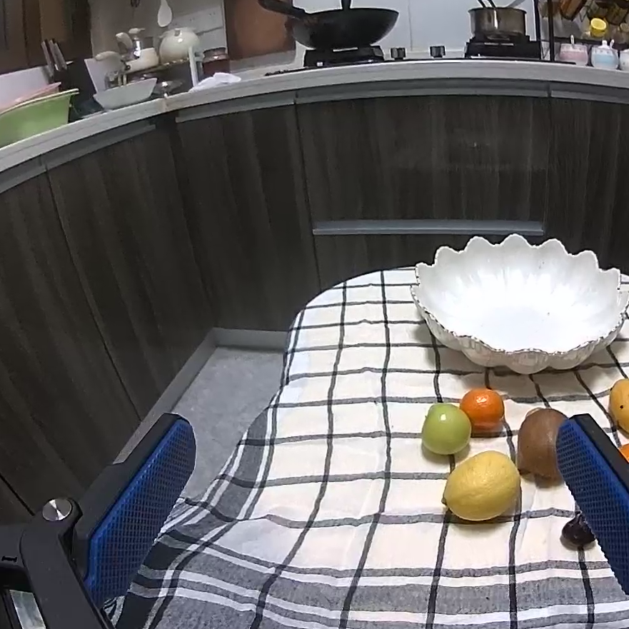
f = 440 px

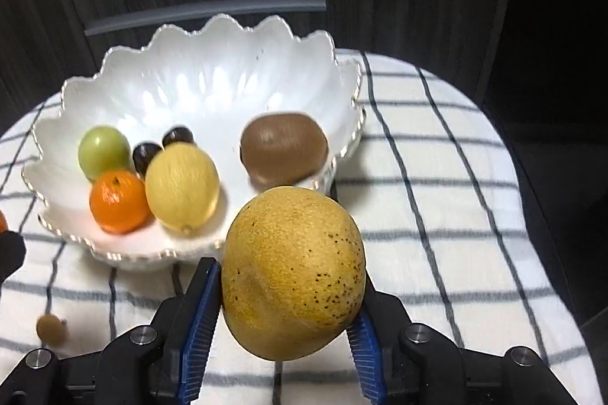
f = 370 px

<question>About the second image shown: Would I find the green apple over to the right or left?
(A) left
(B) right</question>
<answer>A</answer>
